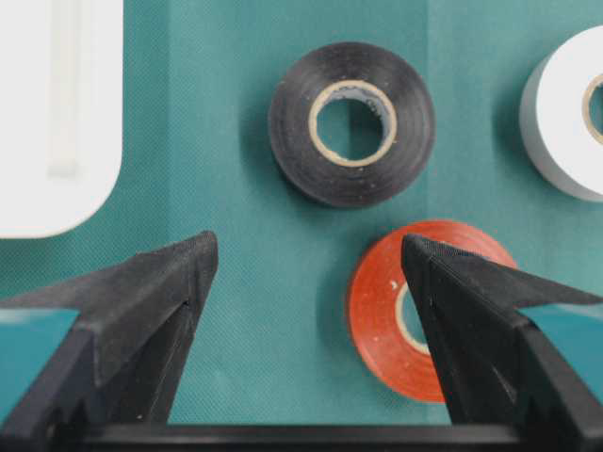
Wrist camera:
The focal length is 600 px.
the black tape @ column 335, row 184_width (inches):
3
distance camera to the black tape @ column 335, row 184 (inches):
10
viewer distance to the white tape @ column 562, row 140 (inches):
10
